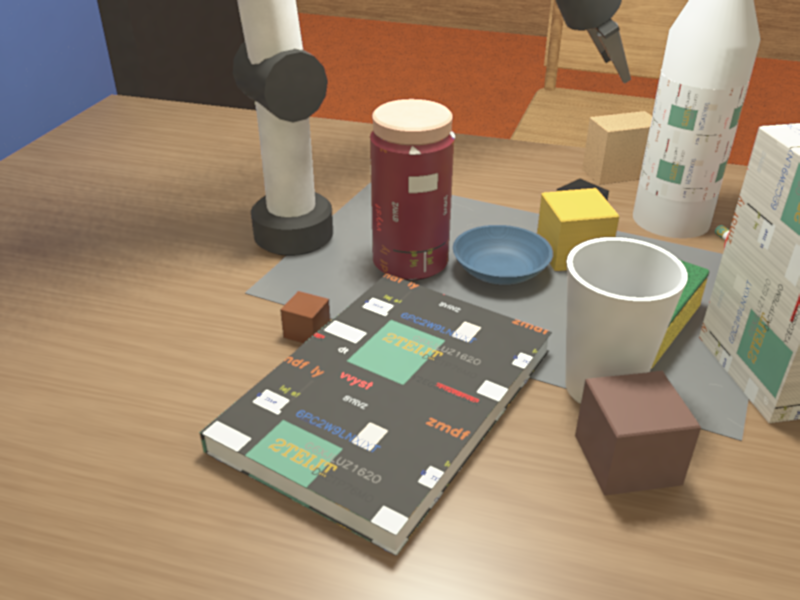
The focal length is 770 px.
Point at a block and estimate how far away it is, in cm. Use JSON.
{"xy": [635, 432], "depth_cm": 45.9}
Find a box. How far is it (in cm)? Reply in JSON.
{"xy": [616, 147], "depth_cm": 82.4}
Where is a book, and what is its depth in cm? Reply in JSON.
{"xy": [380, 407], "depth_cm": 52.4}
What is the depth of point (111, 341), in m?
0.617
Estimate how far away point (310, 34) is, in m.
3.884
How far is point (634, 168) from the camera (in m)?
0.847
